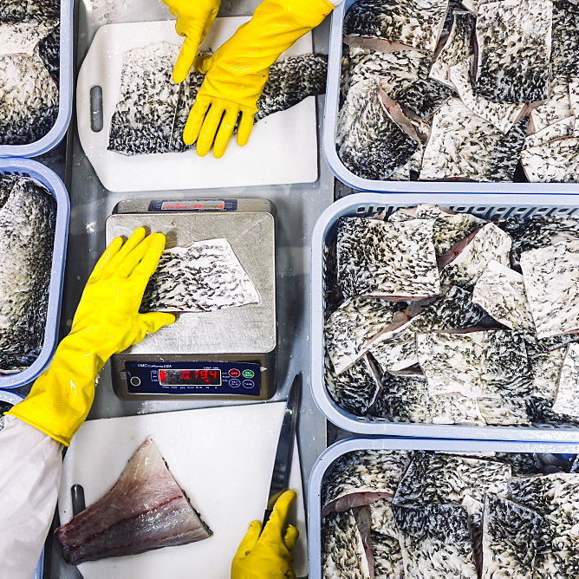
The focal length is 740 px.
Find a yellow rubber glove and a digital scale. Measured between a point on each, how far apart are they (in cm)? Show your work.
Yellow rubber glove: pixel (96, 336), depth ≈ 89.8 cm
Digital scale: pixel (214, 334), depth ≈ 92.2 cm
Difference in the image plane ≈ 14.4 cm
Depth difference = 92.2 - 89.8 = 2.4 cm
Straight-line distance = √(difference in the image plane² + depth difference²) = √(14.4² + 2.4²) = 14.6 cm
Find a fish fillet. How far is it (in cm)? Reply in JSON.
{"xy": [133, 515], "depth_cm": 96.9}
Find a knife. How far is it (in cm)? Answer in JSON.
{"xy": [284, 446], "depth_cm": 99.0}
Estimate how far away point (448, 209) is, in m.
0.929
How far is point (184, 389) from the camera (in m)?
0.964
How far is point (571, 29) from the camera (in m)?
0.924
